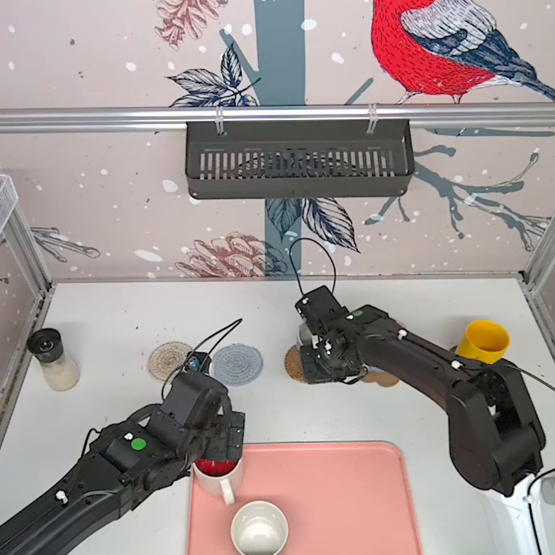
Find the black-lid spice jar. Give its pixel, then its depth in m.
(45, 345), 0.974 m
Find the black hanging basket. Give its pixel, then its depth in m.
(295, 161), 1.073 m
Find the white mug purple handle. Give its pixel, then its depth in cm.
(259, 531), 84.6 cm
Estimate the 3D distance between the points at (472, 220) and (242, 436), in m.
0.77
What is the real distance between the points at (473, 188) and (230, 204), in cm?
52.4
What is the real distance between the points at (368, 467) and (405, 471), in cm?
6.8
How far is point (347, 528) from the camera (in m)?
0.86
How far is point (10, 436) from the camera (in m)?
0.99
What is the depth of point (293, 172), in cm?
107.5
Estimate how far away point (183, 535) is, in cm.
85.6
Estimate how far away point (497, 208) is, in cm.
113.9
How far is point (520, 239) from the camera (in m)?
1.20
